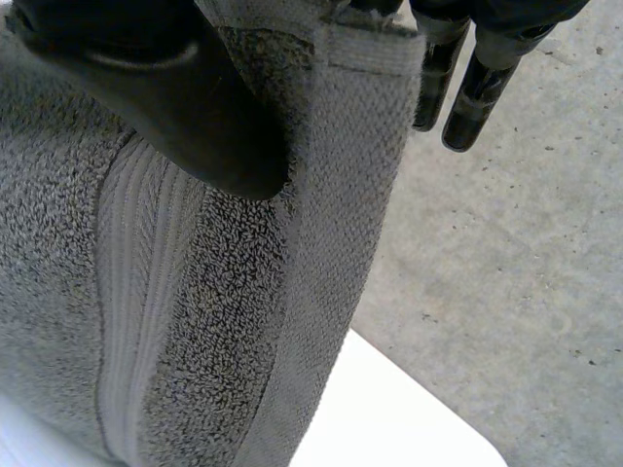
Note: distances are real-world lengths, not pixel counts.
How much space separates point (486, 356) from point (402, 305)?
159mm

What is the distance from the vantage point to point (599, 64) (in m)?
0.565

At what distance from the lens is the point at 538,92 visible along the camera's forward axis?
59.5 centimetres

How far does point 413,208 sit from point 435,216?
0.040 meters

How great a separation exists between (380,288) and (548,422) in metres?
0.340

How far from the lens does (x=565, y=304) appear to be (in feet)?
1.957

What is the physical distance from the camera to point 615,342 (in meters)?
0.574

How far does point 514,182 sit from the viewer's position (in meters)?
0.615

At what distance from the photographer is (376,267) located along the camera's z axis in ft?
2.321

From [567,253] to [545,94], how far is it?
9.83 inches

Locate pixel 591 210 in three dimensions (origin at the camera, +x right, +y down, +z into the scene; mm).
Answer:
(431, -30, 577)

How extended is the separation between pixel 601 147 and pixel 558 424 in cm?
44.0

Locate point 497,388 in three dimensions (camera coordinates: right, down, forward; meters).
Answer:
(0.319, 0.266, 0.639)

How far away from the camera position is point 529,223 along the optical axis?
0.610 m

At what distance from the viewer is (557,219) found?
1.952 ft

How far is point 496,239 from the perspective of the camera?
629mm

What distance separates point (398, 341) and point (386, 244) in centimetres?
17.7

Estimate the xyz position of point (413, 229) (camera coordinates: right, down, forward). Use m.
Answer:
(0.186, -0.002, 0.678)
